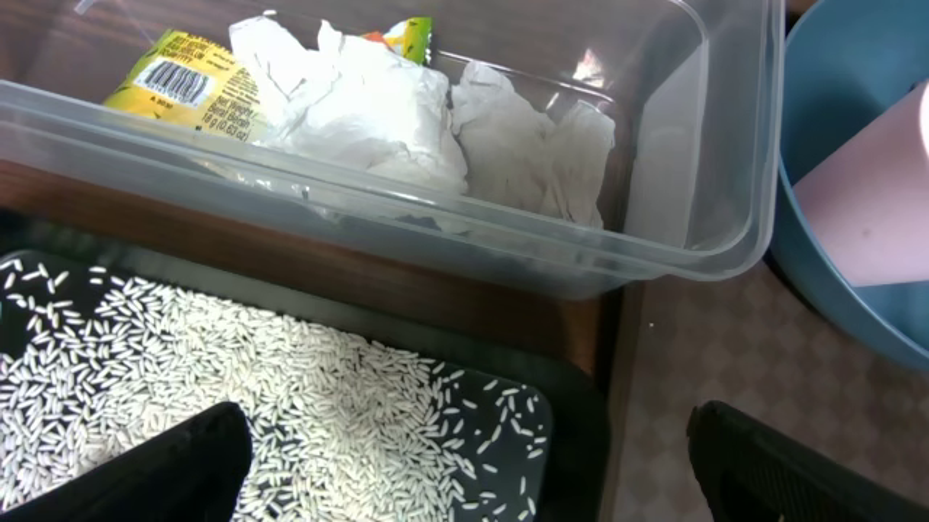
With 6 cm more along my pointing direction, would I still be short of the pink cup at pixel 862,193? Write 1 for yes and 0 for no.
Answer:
1
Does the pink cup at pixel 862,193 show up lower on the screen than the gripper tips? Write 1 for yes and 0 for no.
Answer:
0.
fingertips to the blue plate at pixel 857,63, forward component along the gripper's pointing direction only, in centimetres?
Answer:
20.7 cm ahead.
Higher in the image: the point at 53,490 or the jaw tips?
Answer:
The jaw tips are higher in the image.
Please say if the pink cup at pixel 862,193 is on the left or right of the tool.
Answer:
The answer is right.
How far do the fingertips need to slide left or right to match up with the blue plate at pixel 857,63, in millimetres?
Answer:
Maybe 213 mm right.
